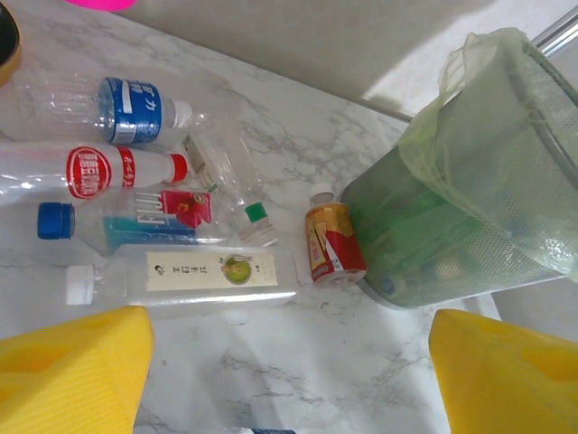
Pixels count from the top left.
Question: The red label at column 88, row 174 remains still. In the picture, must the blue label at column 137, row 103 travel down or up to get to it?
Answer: down

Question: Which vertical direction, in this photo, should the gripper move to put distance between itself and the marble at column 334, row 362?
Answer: up

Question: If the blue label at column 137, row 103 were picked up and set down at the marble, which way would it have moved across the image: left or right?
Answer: right

